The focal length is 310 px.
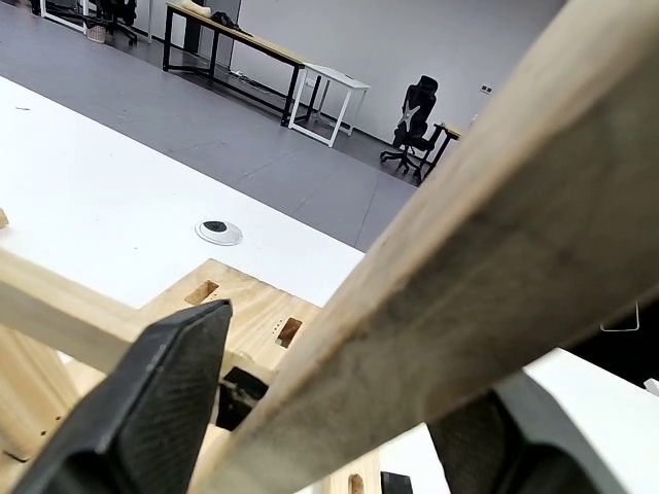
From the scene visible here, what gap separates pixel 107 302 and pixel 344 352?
0.08 m

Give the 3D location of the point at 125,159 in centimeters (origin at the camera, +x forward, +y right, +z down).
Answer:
(42.0, -26.8, -15.2)

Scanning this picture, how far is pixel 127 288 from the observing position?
10.70 inches

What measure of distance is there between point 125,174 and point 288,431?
0.43m

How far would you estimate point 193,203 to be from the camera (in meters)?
0.40

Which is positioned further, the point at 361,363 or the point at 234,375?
the point at 234,375

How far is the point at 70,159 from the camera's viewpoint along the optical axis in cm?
38.2

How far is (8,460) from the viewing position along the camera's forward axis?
15.7 centimetres

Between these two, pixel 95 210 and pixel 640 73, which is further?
pixel 95 210

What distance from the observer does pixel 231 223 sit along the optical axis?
1.291 feet

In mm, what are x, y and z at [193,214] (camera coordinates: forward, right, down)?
(382, -161, -70)

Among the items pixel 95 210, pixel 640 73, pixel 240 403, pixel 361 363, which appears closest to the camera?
pixel 640 73

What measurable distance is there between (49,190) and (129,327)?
1.141ft

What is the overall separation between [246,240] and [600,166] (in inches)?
14.44

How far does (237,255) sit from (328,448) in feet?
1.00

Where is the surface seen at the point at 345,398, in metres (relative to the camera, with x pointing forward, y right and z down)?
(0.064, 0.004, 0.026)

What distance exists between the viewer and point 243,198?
442 mm

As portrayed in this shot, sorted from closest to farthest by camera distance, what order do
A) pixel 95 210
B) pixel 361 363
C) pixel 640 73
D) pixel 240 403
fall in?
pixel 640 73
pixel 361 363
pixel 240 403
pixel 95 210

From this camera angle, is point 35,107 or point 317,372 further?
point 35,107

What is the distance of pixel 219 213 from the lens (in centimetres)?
40.0

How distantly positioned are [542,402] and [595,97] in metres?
0.05

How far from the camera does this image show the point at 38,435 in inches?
6.58

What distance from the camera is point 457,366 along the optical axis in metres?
0.05
